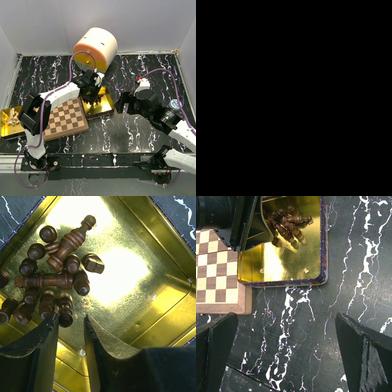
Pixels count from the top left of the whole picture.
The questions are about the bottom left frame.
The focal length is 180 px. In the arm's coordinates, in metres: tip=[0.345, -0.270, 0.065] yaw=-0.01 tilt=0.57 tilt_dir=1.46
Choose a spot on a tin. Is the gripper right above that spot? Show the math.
Tin: at (156, 302)
Spot straight below the gripper: (70, 315)
Gap right in the picture: about 0.099 m
Gap up in the picture: about -0.005 m (as if seen from straight overhead; perspective puts the point's pixel above the landing spot)
Picture right, in the arm's axes = (cos(yaw), sin(yaw)) = (cos(-0.01), sin(-0.01)) = (1.000, -0.010)
Picture up, in the arm's axes = (-sin(yaw), cos(yaw)) = (0.010, 1.000)
Move = gap right * picture right + gap up * picture up = 0.099 * (1.000, -0.010) + (-0.005) * (0.010, 1.000) = (0.099, -0.006) m
Target = tip + move = (0.345, -0.270) + (0.099, -0.006) = (0.444, -0.276) m
Distance to move = sqrt(0.099^2 + (-0.006)^2) = 0.099 m
Lined up (within 0.02 m)? 0.099 >= 0.02, so no
